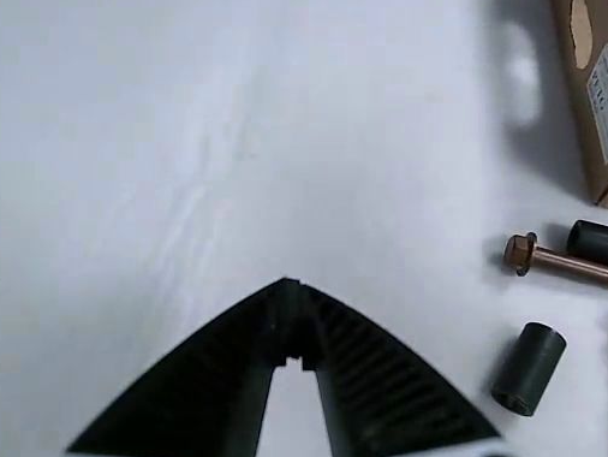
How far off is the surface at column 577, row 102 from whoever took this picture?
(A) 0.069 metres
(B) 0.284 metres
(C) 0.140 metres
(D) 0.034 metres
B
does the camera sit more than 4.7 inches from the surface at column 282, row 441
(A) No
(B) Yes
B
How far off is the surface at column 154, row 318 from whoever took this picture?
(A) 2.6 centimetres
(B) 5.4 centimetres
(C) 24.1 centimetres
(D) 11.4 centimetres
C
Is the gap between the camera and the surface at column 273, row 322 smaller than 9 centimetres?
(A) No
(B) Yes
A
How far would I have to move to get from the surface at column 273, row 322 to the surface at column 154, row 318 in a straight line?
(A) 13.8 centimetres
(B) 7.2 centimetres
A
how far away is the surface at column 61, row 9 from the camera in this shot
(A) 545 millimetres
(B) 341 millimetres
B
